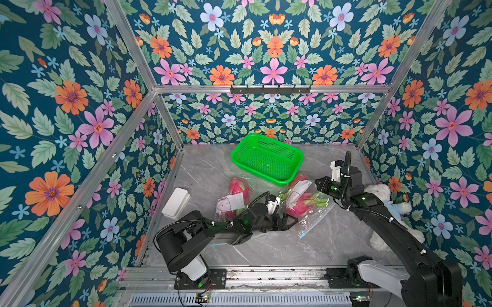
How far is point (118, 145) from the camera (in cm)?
70.0
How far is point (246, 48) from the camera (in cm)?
80.9
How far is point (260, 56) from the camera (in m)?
0.840
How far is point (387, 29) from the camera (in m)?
0.762
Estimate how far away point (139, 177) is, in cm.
87.7
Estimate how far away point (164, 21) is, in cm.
73.4
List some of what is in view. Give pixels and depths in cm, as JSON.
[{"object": "aluminium front rail", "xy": [134, 287], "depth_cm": 73.6}, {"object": "green plastic basket", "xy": [270, 157], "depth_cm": 115.5}, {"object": "black hook rail", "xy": [247, 90], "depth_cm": 93.5}]
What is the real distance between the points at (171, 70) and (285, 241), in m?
0.956
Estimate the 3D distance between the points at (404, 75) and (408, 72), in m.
0.017
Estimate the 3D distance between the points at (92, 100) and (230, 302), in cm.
86.7
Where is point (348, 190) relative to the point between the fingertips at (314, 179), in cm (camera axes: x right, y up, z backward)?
5.1, -1.4, 21.0
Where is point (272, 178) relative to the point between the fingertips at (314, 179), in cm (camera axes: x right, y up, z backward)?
-17.7, -0.3, -12.8
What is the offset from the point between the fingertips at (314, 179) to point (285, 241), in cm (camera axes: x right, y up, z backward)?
-12.4, -28.0, -2.6
